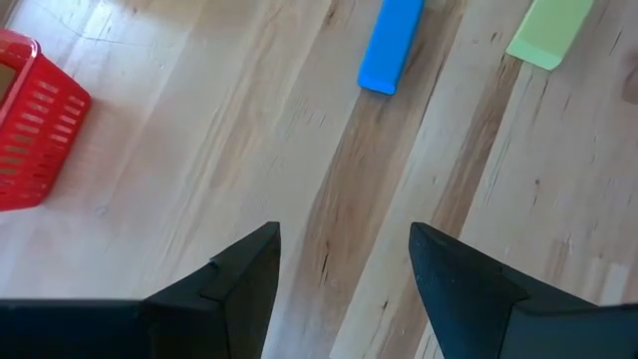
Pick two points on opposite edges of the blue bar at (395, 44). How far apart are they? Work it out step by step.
True size: about 2.6 cm
Opposite edges: (371, 36), (410, 50)
Size in pixels = sqrt((410 - 371)^2 + (50 - 36)^2) = 41 px
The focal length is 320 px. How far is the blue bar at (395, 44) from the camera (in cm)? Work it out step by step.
Distance = focal length * true size / size in pixels = 320 * 2.6 / 41 = 20.3 cm
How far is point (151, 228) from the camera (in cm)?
22.0
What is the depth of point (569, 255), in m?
0.182
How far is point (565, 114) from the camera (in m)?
0.193
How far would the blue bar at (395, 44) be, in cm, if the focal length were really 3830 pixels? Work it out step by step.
Distance = focal length * true size / size in pixels = 3830 * 2.6 / 41 = 242.9 cm
